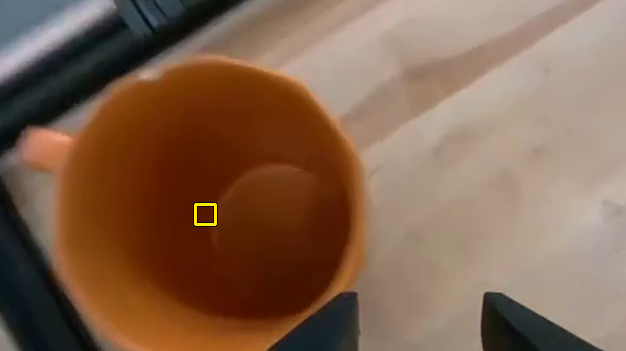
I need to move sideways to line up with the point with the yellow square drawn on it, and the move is 0.090 m to the left.
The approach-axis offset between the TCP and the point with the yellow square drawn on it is 0.105 m.
